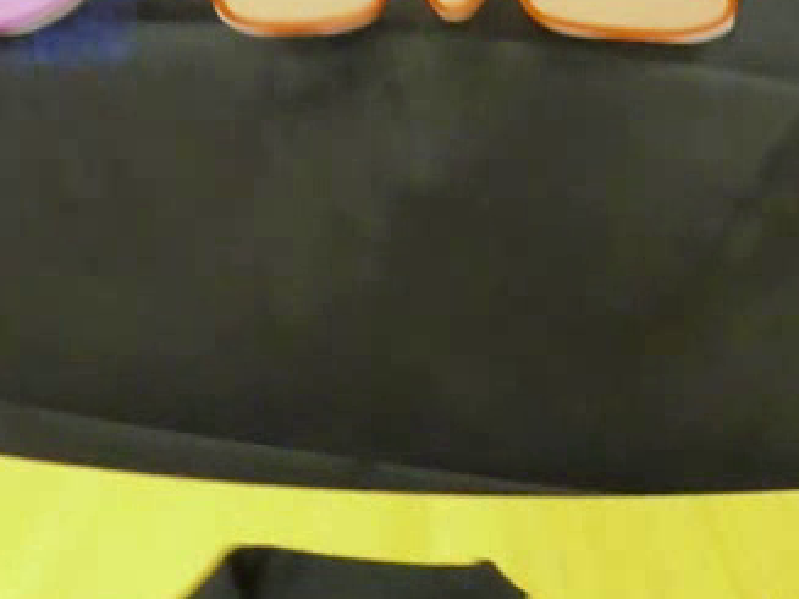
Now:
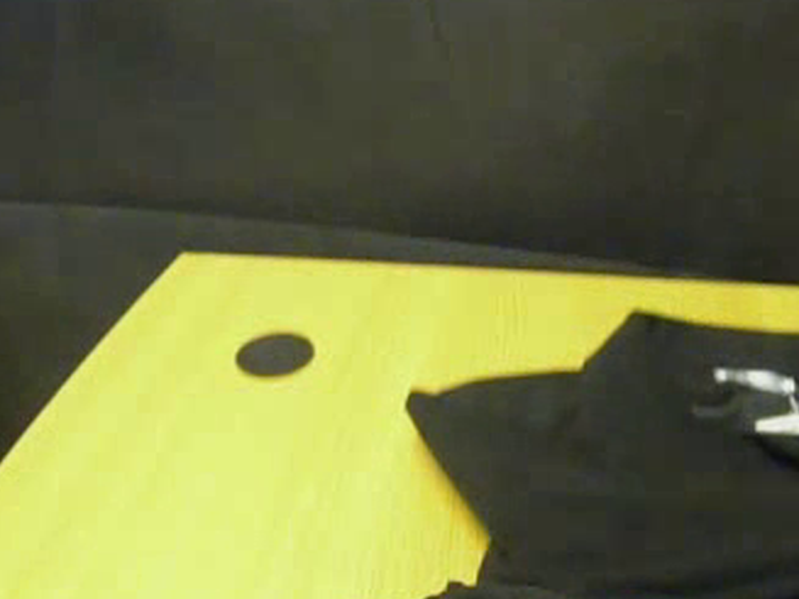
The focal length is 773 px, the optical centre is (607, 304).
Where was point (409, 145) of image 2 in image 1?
[71, 319]
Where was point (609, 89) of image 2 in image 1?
[262, 254]
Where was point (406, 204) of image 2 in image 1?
[77, 383]
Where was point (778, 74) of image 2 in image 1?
[454, 228]
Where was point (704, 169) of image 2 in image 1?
[379, 345]
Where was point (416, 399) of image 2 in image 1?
out of view
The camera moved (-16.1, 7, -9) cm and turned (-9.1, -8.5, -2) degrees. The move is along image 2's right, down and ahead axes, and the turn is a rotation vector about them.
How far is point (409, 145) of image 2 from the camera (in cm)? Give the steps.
In image 1: (71, 319)
Lens distortion: too large to triangulate
Depth ≈ 62.2 cm
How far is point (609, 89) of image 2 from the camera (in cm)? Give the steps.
In image 1: (262, 254)
Lens distortion: too large to triangulate
Depth ≈ 59.9 cm
